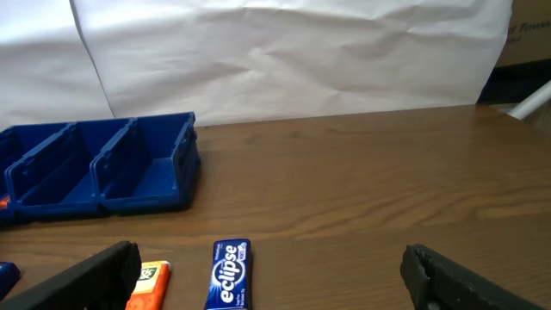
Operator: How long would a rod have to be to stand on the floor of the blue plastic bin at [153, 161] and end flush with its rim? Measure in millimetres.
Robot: 79
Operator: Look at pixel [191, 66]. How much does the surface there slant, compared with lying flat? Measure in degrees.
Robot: 88
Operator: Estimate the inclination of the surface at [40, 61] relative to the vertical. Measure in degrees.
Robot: 4
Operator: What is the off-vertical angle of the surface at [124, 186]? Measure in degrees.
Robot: 4
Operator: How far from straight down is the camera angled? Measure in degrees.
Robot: 60
